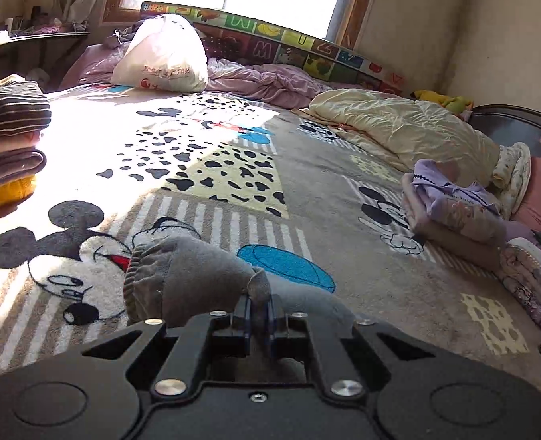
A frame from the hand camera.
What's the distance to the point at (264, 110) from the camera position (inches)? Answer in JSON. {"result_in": 42.6}
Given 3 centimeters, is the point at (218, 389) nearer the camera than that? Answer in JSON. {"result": false}
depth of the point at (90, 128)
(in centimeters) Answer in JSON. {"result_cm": 53.1}
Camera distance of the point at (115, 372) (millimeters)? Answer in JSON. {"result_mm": 58}
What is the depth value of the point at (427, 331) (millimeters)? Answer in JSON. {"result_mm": 312}
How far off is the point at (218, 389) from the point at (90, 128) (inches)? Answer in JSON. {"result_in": 25.5}
